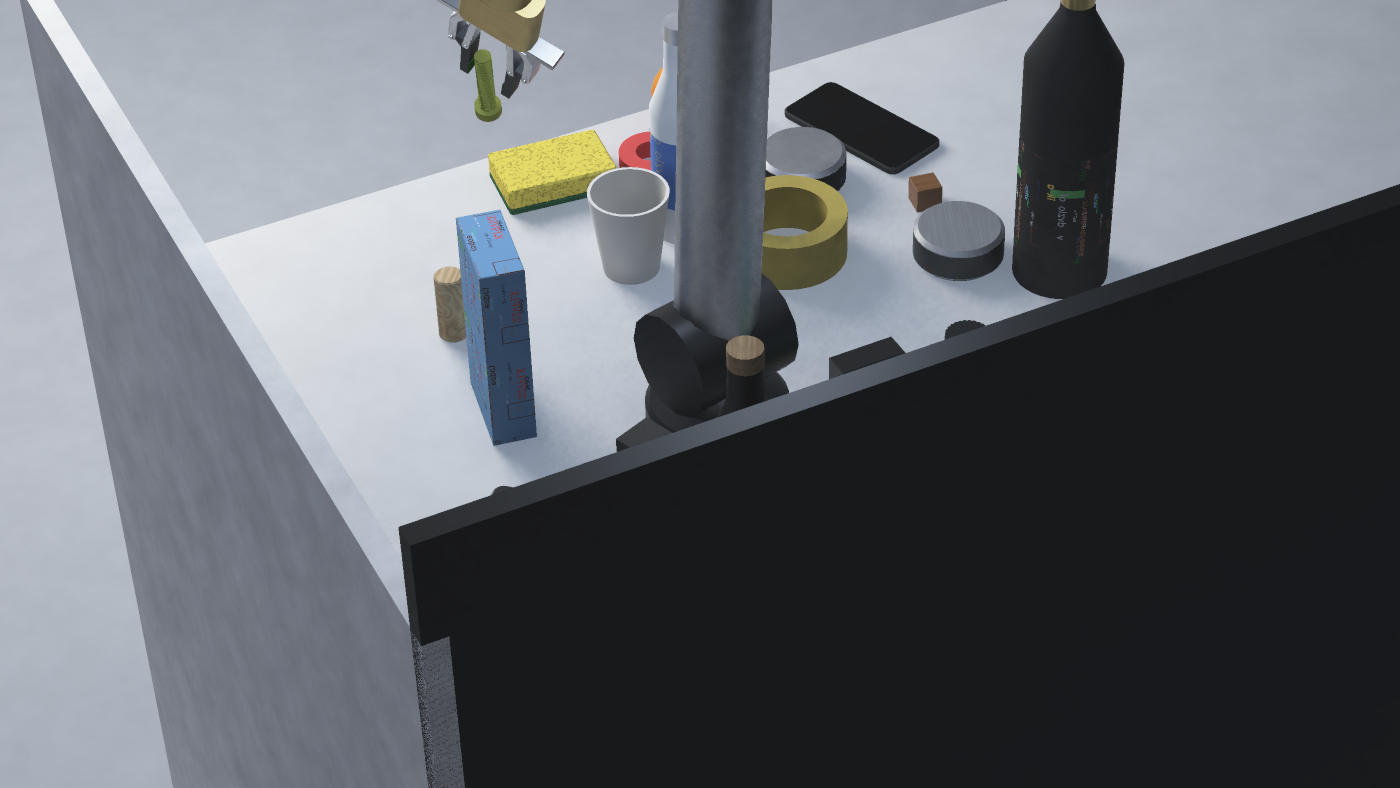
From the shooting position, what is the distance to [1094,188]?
2747mm

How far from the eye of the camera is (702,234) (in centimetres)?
251.1

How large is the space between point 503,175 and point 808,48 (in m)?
1.514

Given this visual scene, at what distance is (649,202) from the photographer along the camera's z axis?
112.36 inches

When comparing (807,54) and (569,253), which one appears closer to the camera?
(569,253)

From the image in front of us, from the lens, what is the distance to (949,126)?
303.3cm

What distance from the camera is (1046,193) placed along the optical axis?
9.025 feet

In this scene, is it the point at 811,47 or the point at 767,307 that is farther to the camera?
the point at 811,47

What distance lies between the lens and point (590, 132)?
117.74 inches

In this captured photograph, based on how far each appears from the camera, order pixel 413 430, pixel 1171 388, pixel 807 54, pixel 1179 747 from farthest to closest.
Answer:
pixel 807 54 > pixel 413 430 > pixel 1179 747 > pixel 1171 388

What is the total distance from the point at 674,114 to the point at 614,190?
9.8 cm

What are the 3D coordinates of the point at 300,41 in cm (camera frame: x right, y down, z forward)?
(-57.5, -50.7, 442.8)

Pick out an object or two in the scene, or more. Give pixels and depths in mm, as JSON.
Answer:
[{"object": "sponge", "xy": [548, 171], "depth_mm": 2943}, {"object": "cylinder", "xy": [449, 304], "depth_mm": 2762}]

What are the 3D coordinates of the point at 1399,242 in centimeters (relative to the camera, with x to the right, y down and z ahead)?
(51.4, -11.1, 226.2)

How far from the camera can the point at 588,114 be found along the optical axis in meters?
4.275

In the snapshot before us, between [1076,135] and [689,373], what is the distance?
415 millimetres

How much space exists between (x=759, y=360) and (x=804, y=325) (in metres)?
0.394

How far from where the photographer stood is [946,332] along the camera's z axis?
9.023 feet
